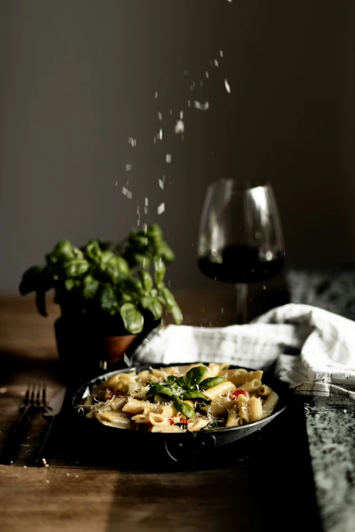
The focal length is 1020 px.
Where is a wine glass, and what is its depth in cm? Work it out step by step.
Position in the image: (240, 236)
Edge pixels: (237, 182), (244, 322)
Apparent size = sqrt((244 - 237)^2 + (322 - 182)^2) = 140 px
True size: about 18.2 cm
Depth = focal length * true size / apparent size = 1020 * 18.2 / 140 = 132.6 cm
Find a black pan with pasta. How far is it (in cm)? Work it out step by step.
Position in the image: (174, 438)
Edge pixels: (76, 420), (284, 408)
Apparent size = sqrt((284 - 76)^2 + (420 - 408)^2) = 208 px
True size: about 20.0 cm
Depth = focal length * true size / apparent size = 1020 * 20.0 / 208 = 98.1 cm
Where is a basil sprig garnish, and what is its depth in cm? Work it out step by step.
Position in the image: (185, 388)
Edge pixels: (147, 397), (225, 379)
Apparent size = sqrt((225 - 147)^2 + (397 - 379)^2) = 80 px
True size: about 8.3 cm
Depth = focal length * true size / apparent size = 1020 * 8.3 / 80 = 105.8 cm
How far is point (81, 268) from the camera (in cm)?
125.6
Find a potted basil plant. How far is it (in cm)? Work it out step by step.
Position in the image: (104, 295)
Edge pixels: (55, 331), (171, 249)
Apparent size = sqrt((171 - 55)^2 + (331 - 249)^2) = 142 px
True size: about 17.4 cm
Depth = focal length * true size / apparent size = 1020 * 17.4 / 142 = 125.0 cm
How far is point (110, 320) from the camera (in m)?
1.246
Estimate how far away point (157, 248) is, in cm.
137.3
